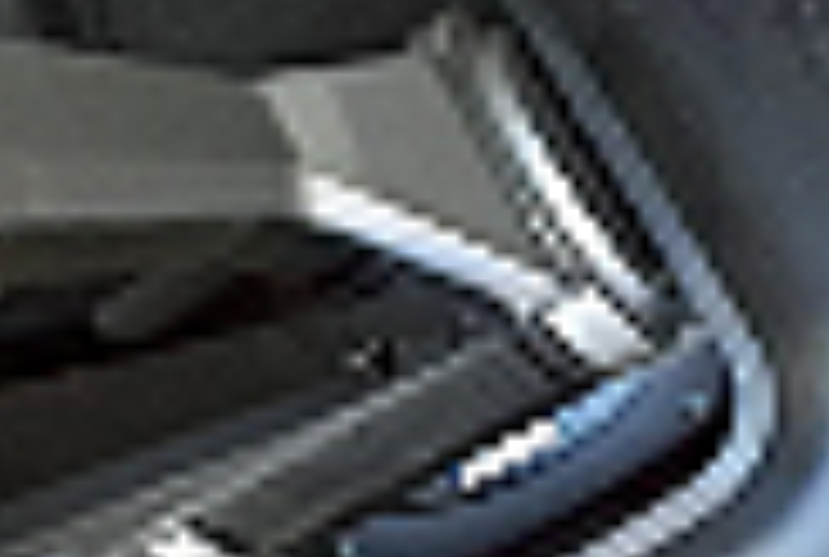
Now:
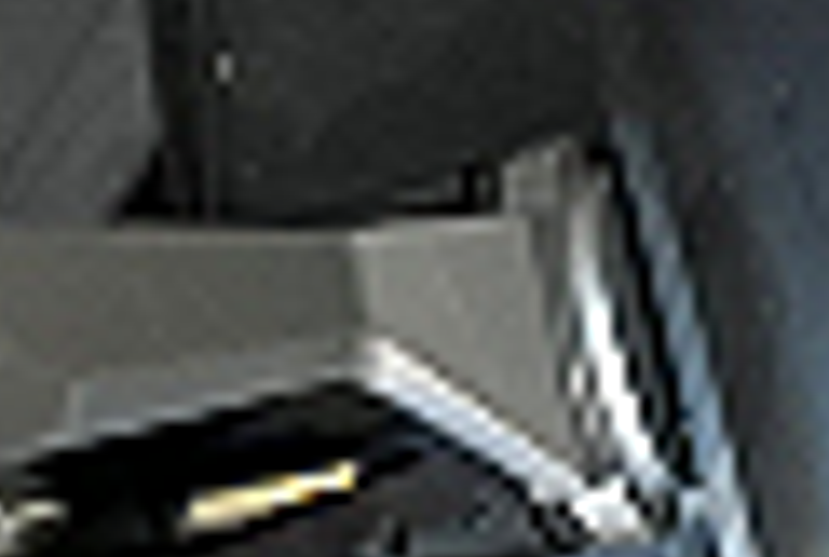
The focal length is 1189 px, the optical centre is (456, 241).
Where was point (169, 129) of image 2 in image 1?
hidden
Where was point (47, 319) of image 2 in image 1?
out of view
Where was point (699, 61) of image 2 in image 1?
out of view
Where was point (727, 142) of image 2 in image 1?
out of view
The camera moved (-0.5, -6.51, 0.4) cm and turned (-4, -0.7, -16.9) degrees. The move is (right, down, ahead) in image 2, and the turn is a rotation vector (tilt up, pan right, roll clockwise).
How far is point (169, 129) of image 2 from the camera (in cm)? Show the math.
In image 1: hidden, so can't triangulate
Depth ≈ 49.7 cm
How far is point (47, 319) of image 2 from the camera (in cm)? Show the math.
In image 1: out of view, so can't triangulate
Depth ≈ 16.6 cm
